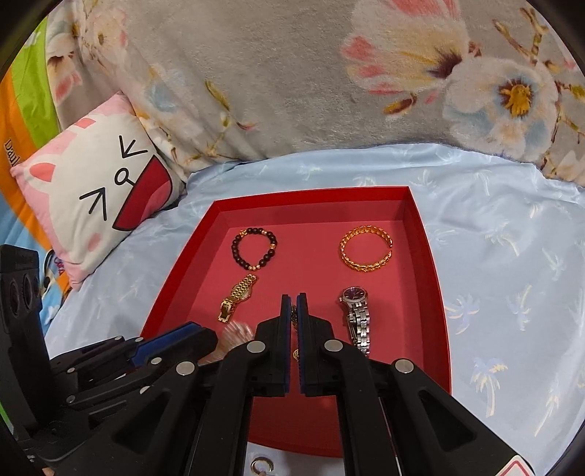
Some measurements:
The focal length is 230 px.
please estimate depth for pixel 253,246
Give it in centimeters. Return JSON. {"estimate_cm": 27.5}
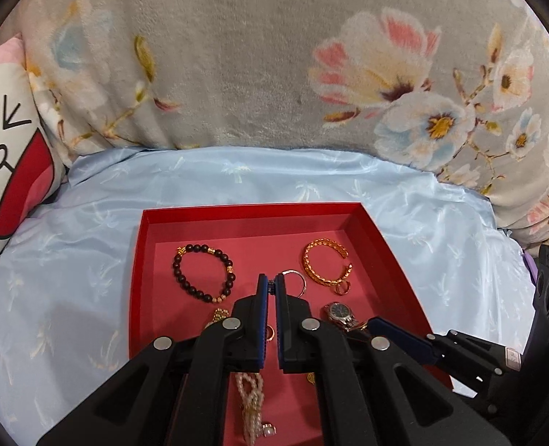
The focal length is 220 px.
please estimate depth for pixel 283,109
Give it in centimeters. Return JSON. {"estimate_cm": 29.1}
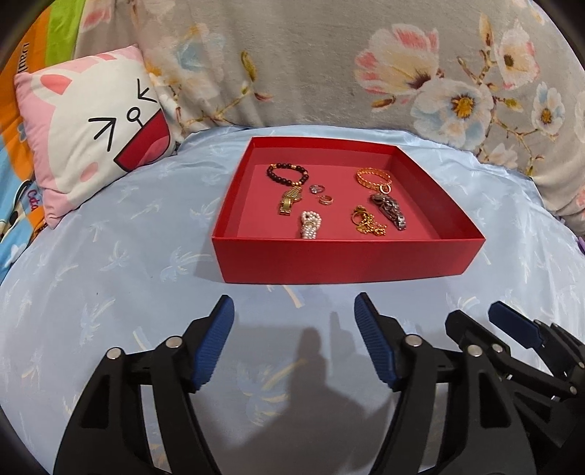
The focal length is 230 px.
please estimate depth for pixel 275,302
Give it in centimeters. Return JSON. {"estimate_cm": 16.5}
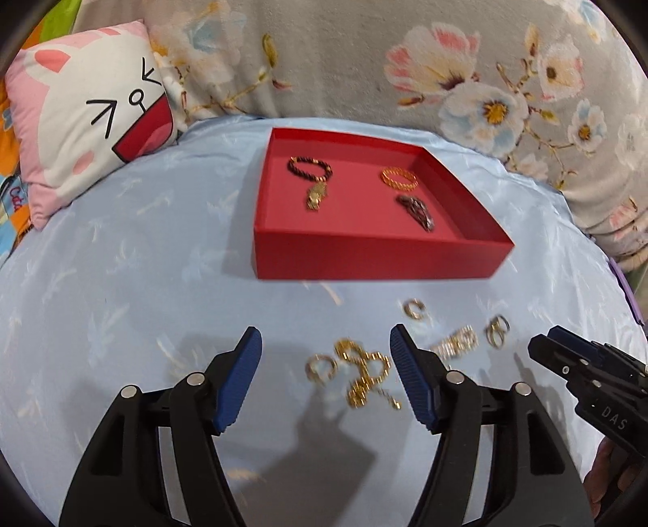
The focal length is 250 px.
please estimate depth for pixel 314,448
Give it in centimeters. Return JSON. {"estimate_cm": 10.8}
